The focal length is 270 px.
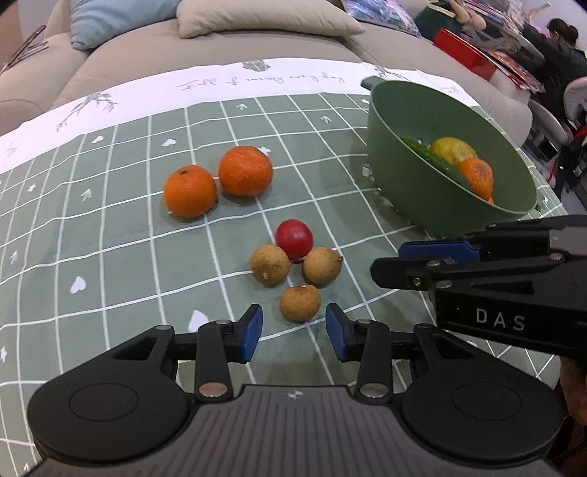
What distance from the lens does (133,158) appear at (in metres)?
0.239

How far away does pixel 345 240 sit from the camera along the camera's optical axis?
0.220 m

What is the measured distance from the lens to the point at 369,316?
0.188m

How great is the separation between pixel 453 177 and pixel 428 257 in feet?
0.232

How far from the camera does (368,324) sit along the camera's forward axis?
103 mm

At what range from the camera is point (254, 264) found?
0.587ft

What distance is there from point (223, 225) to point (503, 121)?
3.733ft

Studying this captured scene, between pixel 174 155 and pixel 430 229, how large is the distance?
0.254 m

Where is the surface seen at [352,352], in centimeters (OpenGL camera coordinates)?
(2.2, -4.1, -9.8)

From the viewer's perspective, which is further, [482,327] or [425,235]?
[425,235]

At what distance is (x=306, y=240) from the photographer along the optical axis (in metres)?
0.192

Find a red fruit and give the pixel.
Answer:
(294, 239)

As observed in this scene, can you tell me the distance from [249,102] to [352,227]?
0.722ft

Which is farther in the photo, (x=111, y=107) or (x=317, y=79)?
(x=317, y=79)

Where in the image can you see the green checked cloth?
(110, 257)

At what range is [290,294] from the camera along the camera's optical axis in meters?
0.169

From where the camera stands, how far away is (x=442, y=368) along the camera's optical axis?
0.063 m

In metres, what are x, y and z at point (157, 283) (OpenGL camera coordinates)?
(-0.098, -0.027, -0.178)
